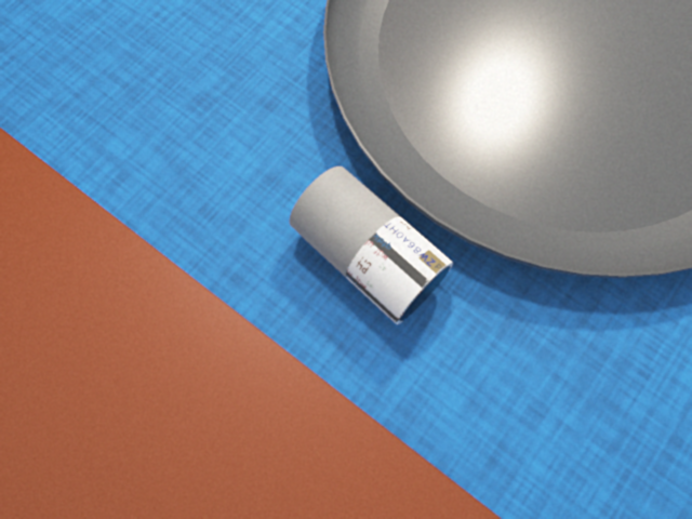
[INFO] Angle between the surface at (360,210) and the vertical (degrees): 80°
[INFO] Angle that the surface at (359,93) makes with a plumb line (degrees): 70°
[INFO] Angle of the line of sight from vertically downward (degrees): 20°
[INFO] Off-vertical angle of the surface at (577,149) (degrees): 90°
